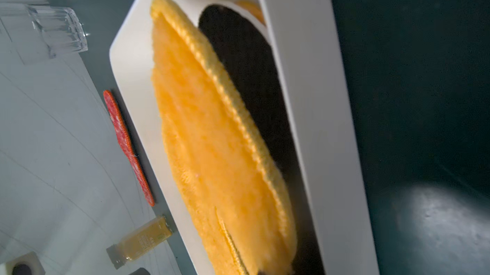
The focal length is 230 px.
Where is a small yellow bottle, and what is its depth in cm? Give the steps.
Pixel: (154, 232)
Edge pixels: (132, 231), (146, 252)
Size in pixels = sqrt((146 - 132)^2 + (252 - 231)^2) = 25 px
Physical size: about 4.7 cm
Depth = focal length * physical size / size in pixels = 230 * 4.7 / 25 = 43.2 cm
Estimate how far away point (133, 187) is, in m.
0.61
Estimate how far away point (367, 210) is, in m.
0.11
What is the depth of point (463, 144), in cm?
7.5
